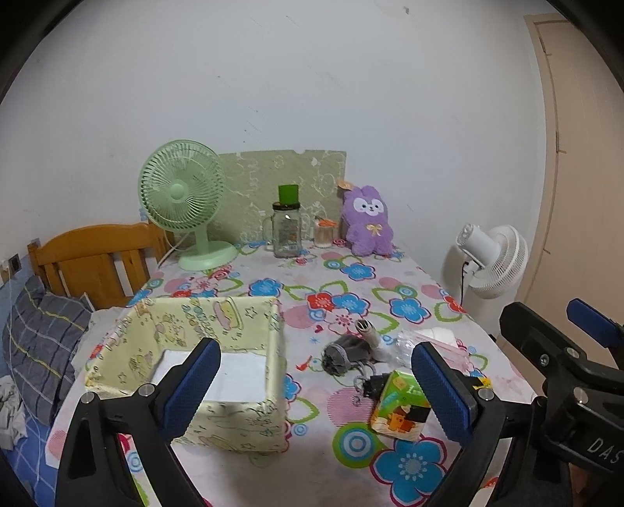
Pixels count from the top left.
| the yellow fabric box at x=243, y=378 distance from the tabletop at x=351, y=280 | 0.323 m |
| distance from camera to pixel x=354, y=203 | 0.662 m |
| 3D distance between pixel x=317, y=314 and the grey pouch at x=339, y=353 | 0.137 m |
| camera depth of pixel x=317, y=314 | 0.416 m |
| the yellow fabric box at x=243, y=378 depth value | 0.275 m |
